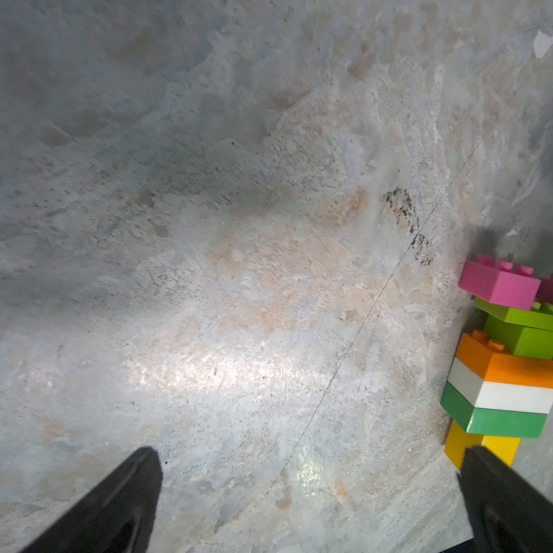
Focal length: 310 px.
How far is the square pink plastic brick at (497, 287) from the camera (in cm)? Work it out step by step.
Actual span ~ 2.7 cm
Edges: (494, 303), (505, 261)
Span in the image = sqrt((505 - 494)**2 + (303 - 261)**2) = 43 px
Distance from the camera = focal length * actual span / span in the image = 310 * 2.7 / 43 = 19.5 cm
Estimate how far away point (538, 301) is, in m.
0.233
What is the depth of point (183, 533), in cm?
17.5
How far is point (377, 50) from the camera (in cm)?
15.5
